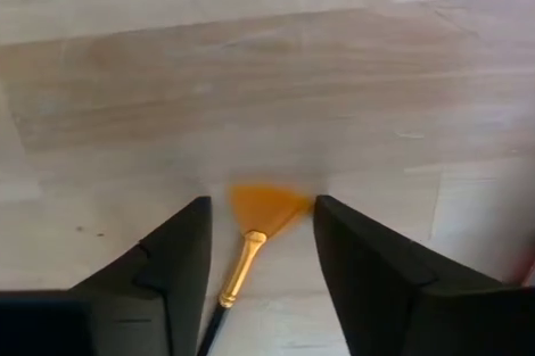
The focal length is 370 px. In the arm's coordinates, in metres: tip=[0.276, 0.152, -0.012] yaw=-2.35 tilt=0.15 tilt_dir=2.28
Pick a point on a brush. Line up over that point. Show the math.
Brush: at (249, 242)
Going straight down, the gripper lands at: (271, 214)
Error right in the image ≈ -0.006 m
Error up in the image ≈ -0.009 m
Image right, in the arm's axes = (cos(yaw), sin(yaw)) = (cos(-2.35), sin(-2.35)) = (-0.703, -0.711)
Image up, in the arm's axes = (-sin(yaw), cos(yaw)) = (0.711, -0.703)
Move = error right * image right + error up * image up = -0.006 * (-0.703, -0.711) + (-0.009) * (0.711, -0.703) = (-0.002, 0.011) m
New position = tip + move = (0.276, 0.152) + (-0.002, 0.011) = (0.274, 0.163) m
Length of the move = sqrt((-0.002)^2 + 0.011^2) = 0.011 m
Lined up before moving (within 0.02 m)? 0.011 < 0.02, so yes
